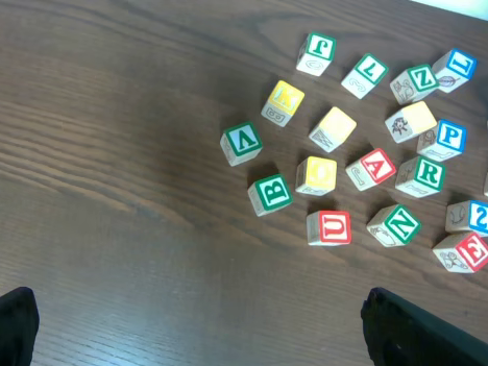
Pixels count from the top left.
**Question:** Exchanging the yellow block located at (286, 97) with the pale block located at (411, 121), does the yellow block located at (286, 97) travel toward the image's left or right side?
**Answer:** Right

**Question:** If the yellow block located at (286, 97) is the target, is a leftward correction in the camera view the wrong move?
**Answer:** Yes

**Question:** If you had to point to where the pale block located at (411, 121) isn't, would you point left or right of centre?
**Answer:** Left

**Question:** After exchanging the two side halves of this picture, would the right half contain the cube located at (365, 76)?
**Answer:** No

